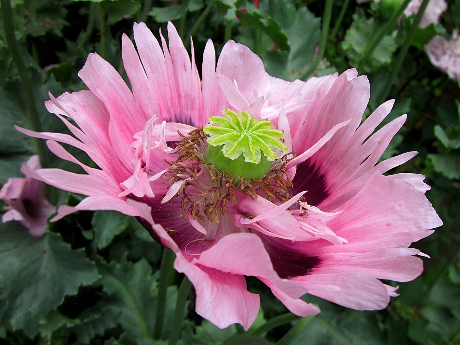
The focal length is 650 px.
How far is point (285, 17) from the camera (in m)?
0.284
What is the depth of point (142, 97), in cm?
19.2
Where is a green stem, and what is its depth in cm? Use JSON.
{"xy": [163, 290], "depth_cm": 21.4}
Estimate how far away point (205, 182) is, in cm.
20.4
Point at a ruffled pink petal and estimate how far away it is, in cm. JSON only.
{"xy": [211, 285], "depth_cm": 15.8}
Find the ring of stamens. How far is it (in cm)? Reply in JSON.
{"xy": [218, 182], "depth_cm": 19.7}
